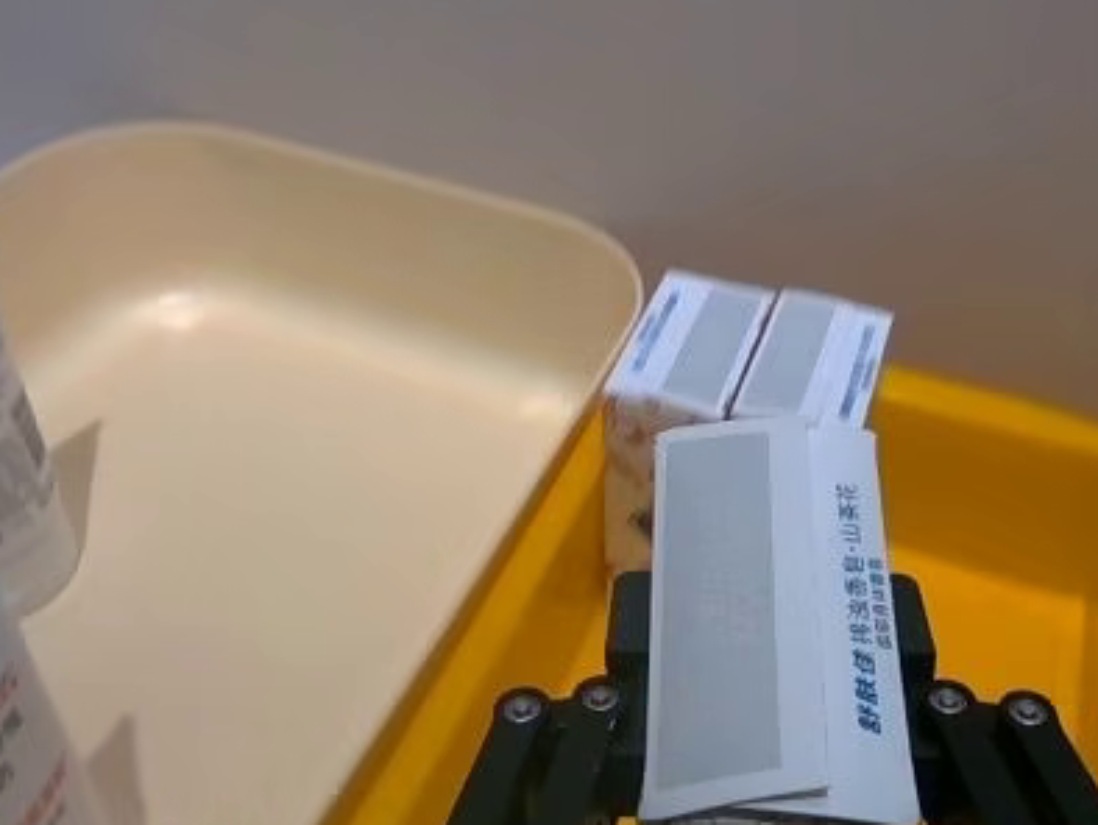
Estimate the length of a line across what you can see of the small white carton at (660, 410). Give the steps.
Physical size ≈ 8.0 cm
Edges: (605, 520), (724, 283)
Size in the image = √((724 - 605)² + (520 - 283)²) = 265 px
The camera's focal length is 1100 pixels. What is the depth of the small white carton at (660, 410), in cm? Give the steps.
Distance = focal length · physical size / size in the image = 1100 · 8.0 / 265 = 33.2 cm
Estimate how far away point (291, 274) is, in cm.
45.8
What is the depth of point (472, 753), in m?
0.262
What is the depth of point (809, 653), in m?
0.146
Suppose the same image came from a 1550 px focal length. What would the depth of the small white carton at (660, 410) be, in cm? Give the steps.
Distance = focal length · physical size / size in the image = 1550 · 8.0 / 265 = 46.8 cm
